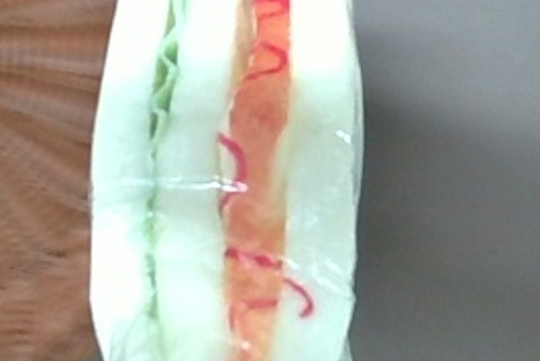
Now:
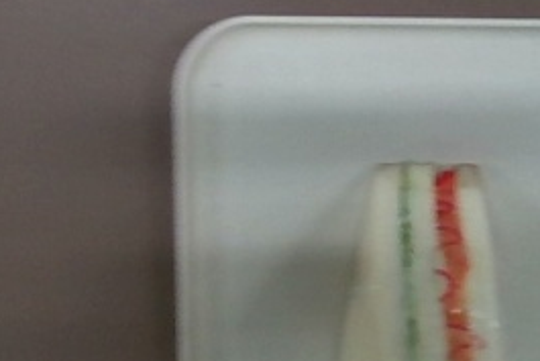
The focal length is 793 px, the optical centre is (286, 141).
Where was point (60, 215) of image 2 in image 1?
[508, 157]
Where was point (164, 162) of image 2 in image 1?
out of view
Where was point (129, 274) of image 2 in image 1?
out of view
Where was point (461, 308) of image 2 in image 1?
out of view
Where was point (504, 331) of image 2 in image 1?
out of view
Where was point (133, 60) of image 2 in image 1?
out of view
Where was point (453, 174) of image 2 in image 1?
out of view
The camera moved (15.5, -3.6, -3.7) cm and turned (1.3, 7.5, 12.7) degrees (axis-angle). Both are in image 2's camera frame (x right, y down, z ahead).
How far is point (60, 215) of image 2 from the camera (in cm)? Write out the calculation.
In image 1: (508, 157)
Lens distortion: small
Corrected for the turn = (508, 157) rotated by (-1.3, -7.5, -12.7) degrees = (400, 138)
Parallax in x = 400 − 60 = 340 px
Pixels from centre = 400 − 286 = 114 px
Depth = (focal length × move right − pixels from centre × move ahead) ÷ parallax = (793 × 15.5 − 114 × (-3.7)) ÷ 340 = (12291.5 − (-421.8)) ÷ 340 = 12713.3 ÷ 340 = 37.4 cm
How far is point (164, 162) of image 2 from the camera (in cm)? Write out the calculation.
In image 1: out of view, so can't triangulate
Depth ≈ 37.0 cm
